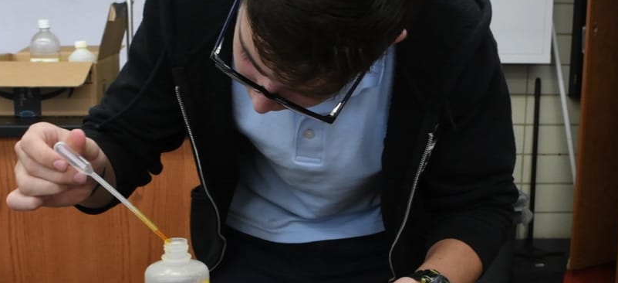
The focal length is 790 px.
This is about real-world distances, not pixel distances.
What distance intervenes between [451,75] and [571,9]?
2.35 m

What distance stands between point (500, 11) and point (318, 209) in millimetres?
2103

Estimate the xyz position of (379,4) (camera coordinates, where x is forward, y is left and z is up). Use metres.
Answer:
(0.71, -0.06, 0.12)

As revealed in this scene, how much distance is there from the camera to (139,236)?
2.05m

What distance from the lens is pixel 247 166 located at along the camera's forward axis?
4.15ft

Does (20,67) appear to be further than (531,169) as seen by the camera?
No

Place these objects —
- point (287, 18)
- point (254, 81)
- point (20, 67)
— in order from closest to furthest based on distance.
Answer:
point (287, 18)
point (254, 81)
point (20, 67)

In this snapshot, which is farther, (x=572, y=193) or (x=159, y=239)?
(x=572, y=193)

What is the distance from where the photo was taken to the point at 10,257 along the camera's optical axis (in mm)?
2033

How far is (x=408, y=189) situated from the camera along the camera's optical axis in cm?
113

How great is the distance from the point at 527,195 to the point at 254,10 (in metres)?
2.74

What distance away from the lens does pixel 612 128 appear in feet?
10.0

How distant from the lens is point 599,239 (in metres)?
3.13

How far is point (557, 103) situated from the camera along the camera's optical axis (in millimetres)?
3273

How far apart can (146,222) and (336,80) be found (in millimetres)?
329

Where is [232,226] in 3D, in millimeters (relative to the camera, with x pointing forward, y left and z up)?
(1301, 125, -139)

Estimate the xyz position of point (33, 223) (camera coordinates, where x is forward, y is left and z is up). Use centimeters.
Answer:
(202, 70, -21)

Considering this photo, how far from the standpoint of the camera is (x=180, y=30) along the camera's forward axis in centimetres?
111

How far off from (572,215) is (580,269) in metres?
0.22

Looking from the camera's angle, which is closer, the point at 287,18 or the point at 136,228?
the point at 287,18

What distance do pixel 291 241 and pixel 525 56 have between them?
2124 millimetres

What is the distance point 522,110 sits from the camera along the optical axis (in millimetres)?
3273

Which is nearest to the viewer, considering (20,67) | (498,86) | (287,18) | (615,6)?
(287,18)
